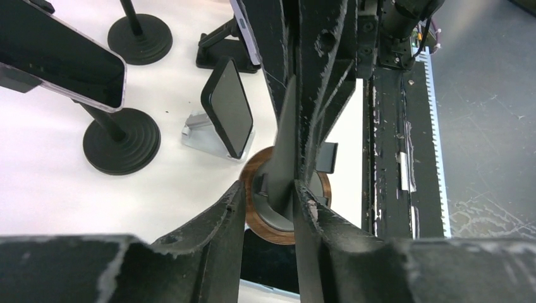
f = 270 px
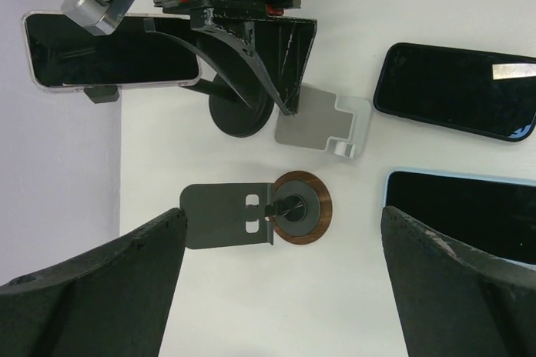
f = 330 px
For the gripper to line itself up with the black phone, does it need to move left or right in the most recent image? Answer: right
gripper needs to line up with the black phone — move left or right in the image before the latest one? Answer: left
